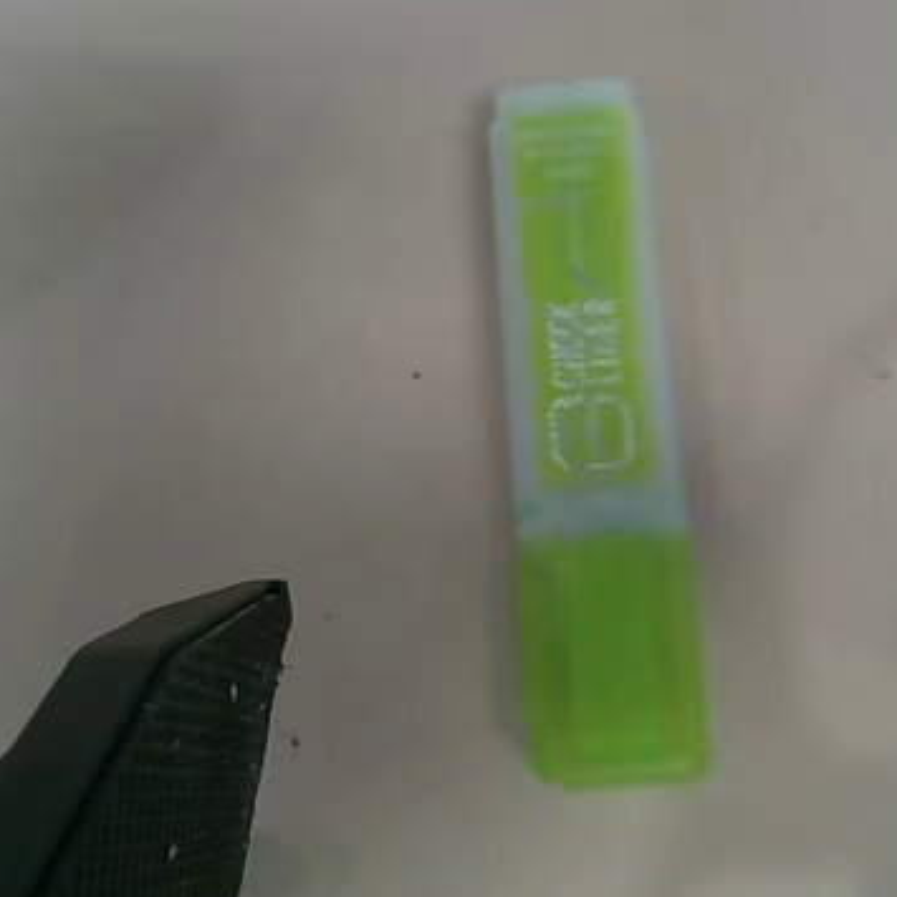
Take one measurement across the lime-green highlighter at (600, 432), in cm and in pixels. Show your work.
True size: about 2.6 cm
Opposite edges: (511, 439), (675, 428)
Size in pixels = sqrt((675 - 511)^2 + (439 - 428)^2) = 164 px
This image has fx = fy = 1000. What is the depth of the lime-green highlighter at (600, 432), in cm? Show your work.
Distance from the camera = focal length * true size / size in pixels = 1000 * 2.6 / 164 = 15.9 cm
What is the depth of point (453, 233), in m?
0.167
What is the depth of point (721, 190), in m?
0.171
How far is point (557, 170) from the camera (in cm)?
16.6
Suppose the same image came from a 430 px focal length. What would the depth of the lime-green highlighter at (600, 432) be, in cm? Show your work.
Distance from the camera = focal length * true size / size in pixels = 430 * 2.6 / 164 = 6.8 cm
